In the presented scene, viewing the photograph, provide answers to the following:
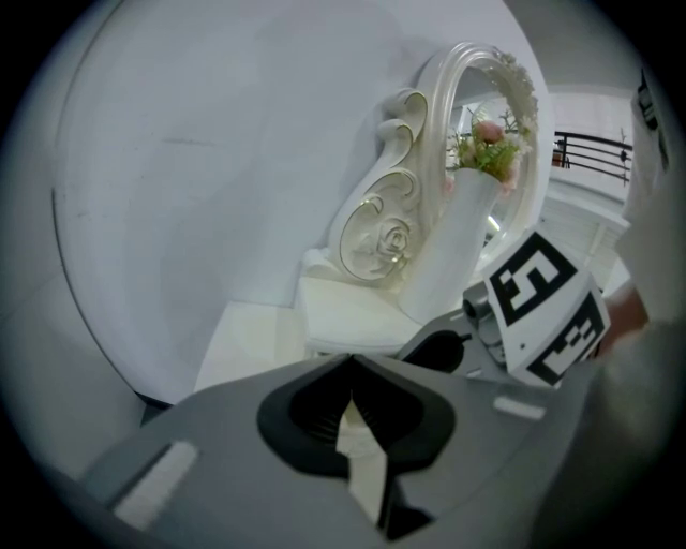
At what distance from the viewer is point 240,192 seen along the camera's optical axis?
0.661 feet

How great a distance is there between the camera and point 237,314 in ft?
0.813

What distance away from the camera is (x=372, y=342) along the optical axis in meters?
0.172

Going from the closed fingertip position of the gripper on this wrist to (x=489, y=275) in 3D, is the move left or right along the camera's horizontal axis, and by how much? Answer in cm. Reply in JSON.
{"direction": "right", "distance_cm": 11.0}

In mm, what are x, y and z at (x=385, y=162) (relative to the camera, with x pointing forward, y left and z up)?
(209, -58, 165)

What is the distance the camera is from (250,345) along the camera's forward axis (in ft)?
0.676

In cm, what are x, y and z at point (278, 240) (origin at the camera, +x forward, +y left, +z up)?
(25.0, 11.2, 5.3)

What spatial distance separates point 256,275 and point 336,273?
5.57 inches

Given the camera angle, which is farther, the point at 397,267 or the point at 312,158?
the point at 397,267

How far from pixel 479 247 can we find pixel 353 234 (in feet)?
0.633

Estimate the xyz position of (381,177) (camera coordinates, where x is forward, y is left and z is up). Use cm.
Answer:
(20.7, -4.9, 13.6)

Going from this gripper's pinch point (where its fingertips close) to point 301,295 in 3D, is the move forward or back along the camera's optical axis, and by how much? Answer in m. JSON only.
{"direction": "forward", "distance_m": 0.102}

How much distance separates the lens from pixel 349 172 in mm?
230

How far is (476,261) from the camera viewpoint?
0.206 meters

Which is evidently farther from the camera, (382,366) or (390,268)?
(390,268)

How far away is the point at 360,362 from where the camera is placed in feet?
0.313

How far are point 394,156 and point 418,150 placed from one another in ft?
0.134

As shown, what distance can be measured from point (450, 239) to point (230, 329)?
0.358 meters

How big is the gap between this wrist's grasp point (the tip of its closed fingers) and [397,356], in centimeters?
9.0

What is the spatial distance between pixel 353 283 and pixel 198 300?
0.304m

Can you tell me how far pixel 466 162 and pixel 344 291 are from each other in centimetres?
26.4

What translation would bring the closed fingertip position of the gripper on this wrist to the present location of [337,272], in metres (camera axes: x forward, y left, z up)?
(0.149, 0.023, 0.054)

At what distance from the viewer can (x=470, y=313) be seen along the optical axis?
0.117 metres

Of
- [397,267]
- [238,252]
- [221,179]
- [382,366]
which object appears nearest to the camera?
[382,366]

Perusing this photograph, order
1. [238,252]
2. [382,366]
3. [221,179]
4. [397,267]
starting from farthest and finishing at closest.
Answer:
[397,267]
[238,252]
[221,179]
[382,366]

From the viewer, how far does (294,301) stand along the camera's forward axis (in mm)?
295
